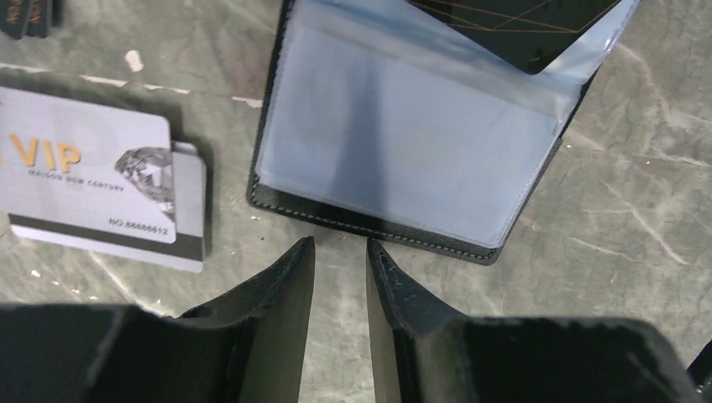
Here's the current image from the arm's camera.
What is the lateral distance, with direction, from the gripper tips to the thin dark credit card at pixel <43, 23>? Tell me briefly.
Maybe 10.0 cm to the left.
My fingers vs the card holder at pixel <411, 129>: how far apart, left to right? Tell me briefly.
2.5 cm to the right, more or less.
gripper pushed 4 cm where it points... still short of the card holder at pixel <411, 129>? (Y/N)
N
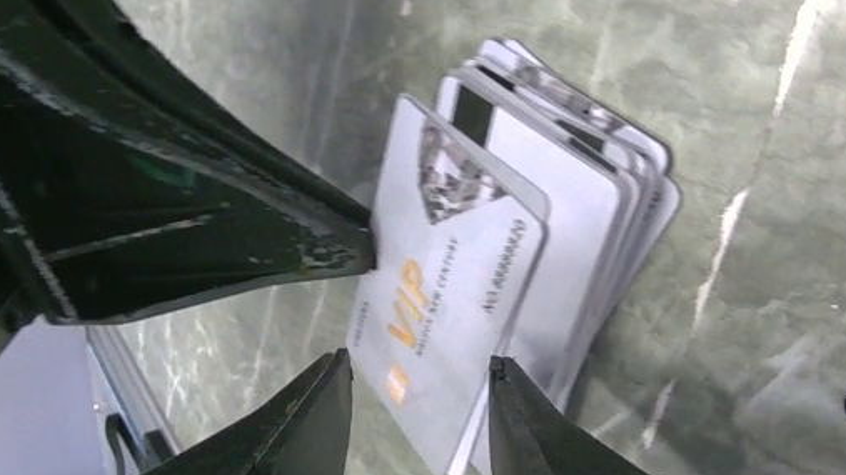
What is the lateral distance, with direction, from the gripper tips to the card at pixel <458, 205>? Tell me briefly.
Maybe 0.9 cm to the right.
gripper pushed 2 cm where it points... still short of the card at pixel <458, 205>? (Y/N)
Y
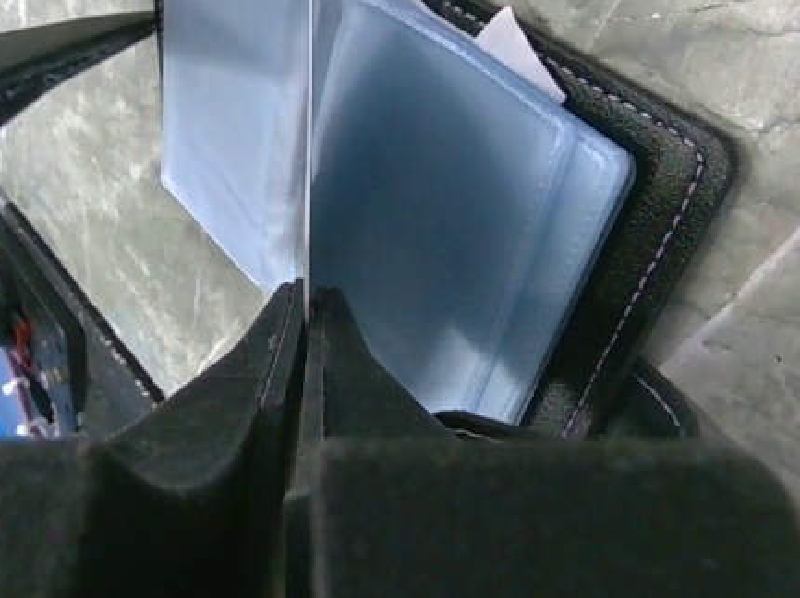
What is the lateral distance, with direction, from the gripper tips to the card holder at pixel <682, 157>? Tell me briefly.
Maybe 5.4 cm to the right.
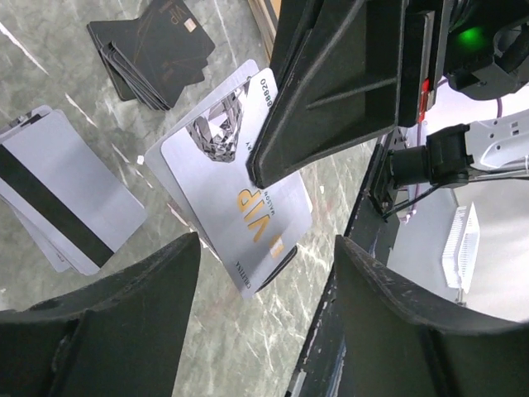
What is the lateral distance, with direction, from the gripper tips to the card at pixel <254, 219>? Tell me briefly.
Maybe 0.5 cm to the left.
